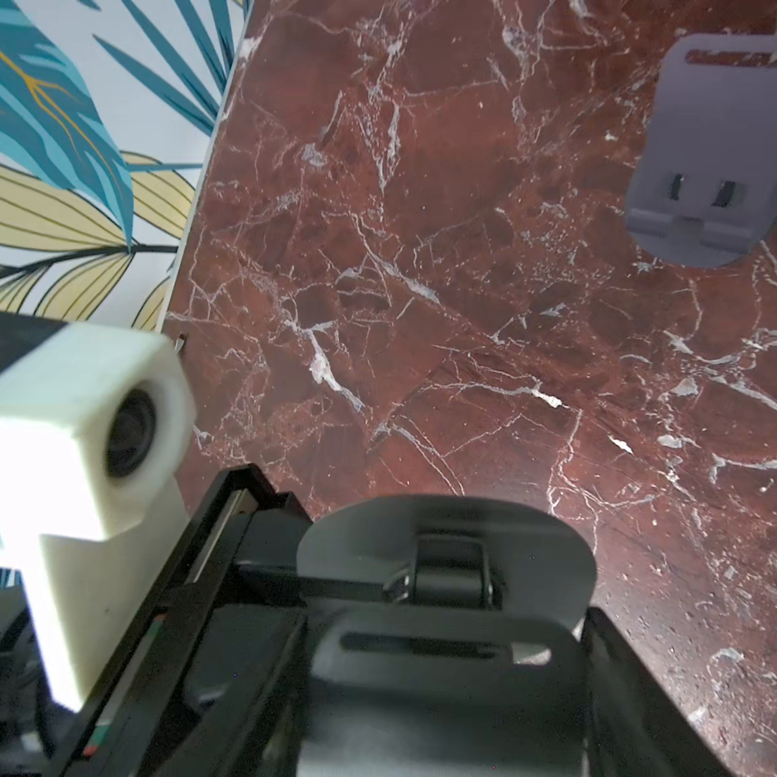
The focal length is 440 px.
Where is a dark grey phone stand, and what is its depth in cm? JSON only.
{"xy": [738, 90], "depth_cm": 18.0}
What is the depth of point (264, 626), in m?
0.113
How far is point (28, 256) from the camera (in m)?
0.429
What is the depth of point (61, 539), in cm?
9.0
